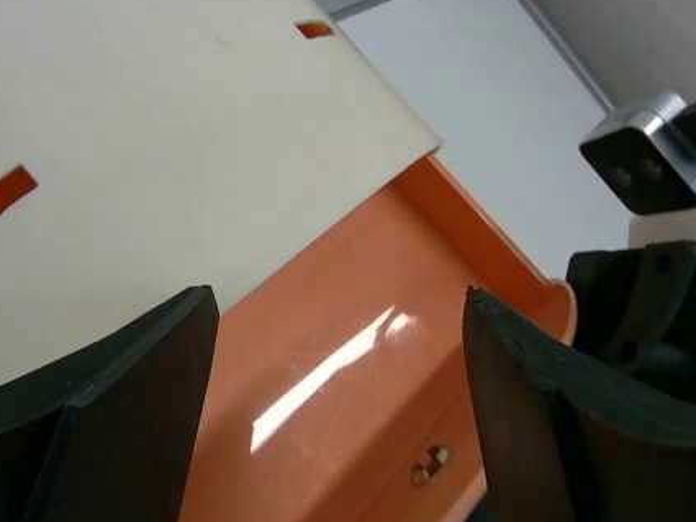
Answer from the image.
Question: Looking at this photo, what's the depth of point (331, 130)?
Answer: 19.0cm.

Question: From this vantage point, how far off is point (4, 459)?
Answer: 6.7cm.

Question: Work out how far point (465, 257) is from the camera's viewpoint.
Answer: 27.7cm.

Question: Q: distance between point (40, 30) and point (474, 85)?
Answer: 47.0cm.

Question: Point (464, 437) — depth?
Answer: 21.9cm.

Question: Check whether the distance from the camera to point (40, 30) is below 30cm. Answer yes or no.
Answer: Yes.

